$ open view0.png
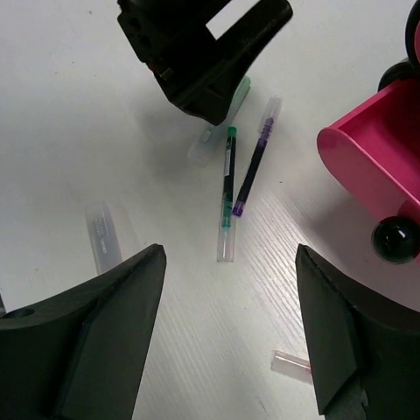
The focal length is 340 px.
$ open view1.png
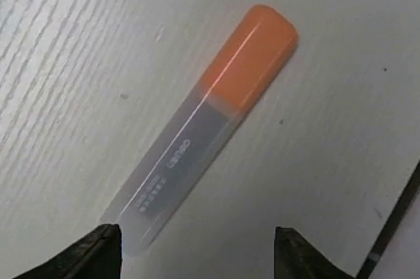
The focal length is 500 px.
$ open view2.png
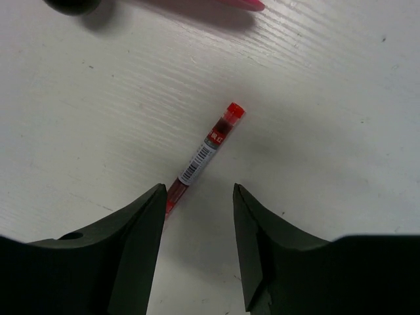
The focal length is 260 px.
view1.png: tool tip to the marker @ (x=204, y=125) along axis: 67 mm.
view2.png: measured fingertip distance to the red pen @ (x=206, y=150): 24 mm.
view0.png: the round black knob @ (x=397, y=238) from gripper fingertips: 117 mm.
